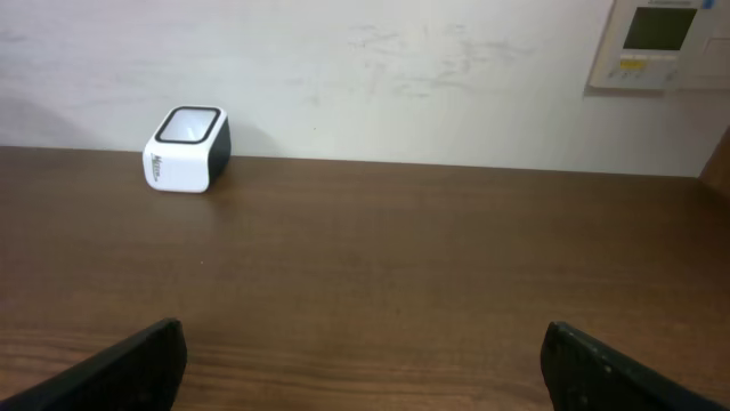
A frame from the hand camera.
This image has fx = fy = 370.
[request] Tell me how far into the scene the spot at pixel (483, 22) sits, measured from the camera. Round it.
[reply] 53 cm
[request] Q: distance between the spot at pixel (145, 258) and the spot at pixel (483, 22)? Round it.
[reply] 54 cm
[request] Depth of the spot at pixel (386, 319) from the viewer? Round it.
[reply] 33 cm
[request] The spot at pixel (614, 201) to the spot at pixel (386, 319), how far? Round it.
[reply] 42 cm
[request] Would you say the spot at pixel (229, 27) or the spot at pixel (62, 145) is farther from the camera?
[reply] The spot at pixel (62, 145)
